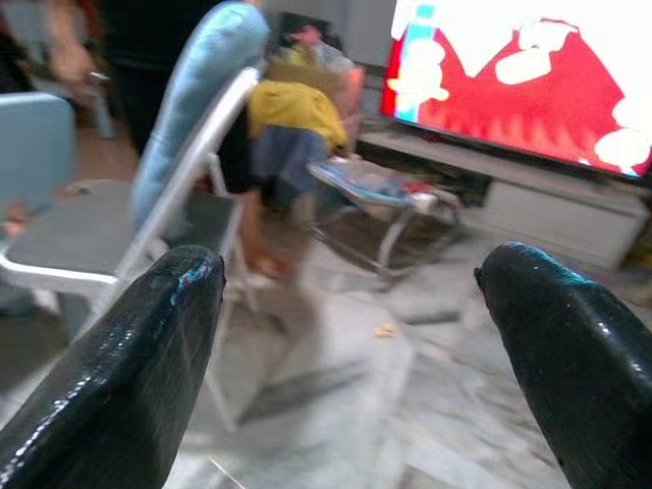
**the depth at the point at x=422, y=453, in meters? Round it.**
Approx. 0.90 m

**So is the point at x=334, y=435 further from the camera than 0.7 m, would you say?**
Yes

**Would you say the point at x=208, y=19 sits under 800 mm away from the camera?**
Yes

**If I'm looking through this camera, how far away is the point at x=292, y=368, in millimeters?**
Approx. 1056 mm

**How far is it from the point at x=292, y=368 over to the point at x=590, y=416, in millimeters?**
Approx. 1043 mm

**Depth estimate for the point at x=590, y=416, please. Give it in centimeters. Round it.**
Approx. 7 cm

